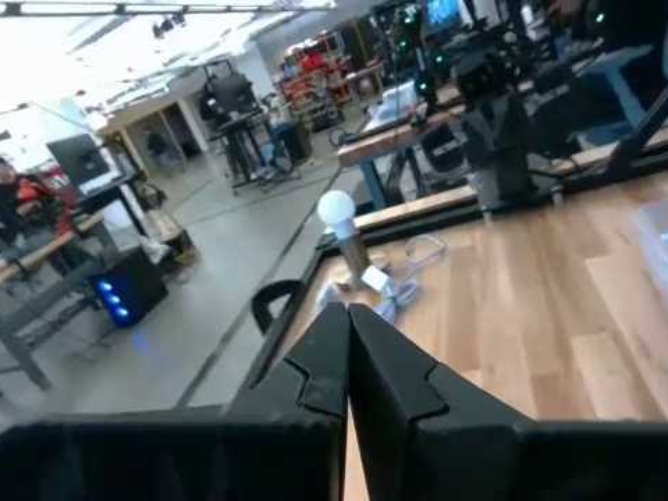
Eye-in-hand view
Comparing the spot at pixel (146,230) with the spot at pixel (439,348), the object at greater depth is the spot at pixel (146,230).
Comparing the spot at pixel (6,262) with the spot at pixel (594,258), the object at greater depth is the spot at pixel (6,262).
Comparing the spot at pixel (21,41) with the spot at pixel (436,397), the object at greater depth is the spot at pixel (21,41).
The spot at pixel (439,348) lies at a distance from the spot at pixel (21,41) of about 5311 millimetres.
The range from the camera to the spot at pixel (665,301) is 468 millimetres.
